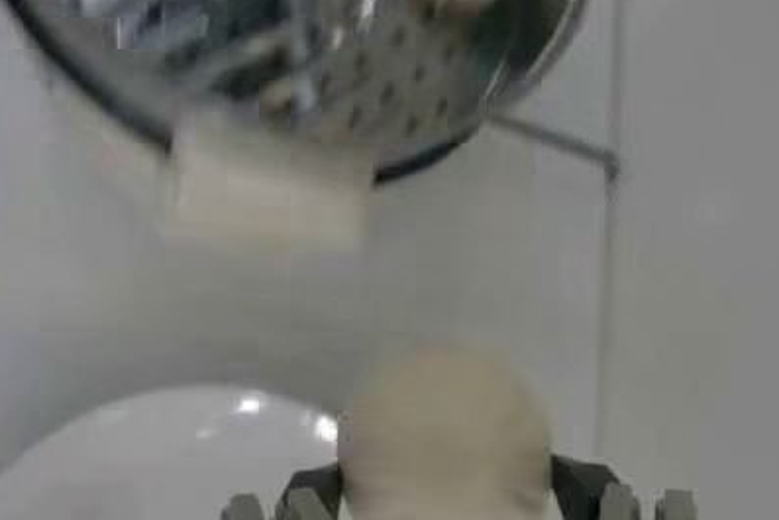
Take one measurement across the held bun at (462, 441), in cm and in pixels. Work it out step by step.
Actual size ≈ 7.7 cm
Opposite edges: (340, 449), (551, 436)
Size in pixels = √((551 − 340)² + (449 − 436)²) = 211 px
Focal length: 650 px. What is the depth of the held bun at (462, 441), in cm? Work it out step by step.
Distance from the camera = focal length × actual size / size in pixels = 650 × 7.7 / 211 = 23.7 cm
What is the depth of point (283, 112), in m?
0.331
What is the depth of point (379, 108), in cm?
35.1
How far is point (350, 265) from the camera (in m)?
0.489
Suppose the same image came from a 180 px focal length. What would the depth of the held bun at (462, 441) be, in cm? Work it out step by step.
Distance from the camera = focal length × actual size / size in pixels = 180 × 7.7 / 211 = 6.6 cm
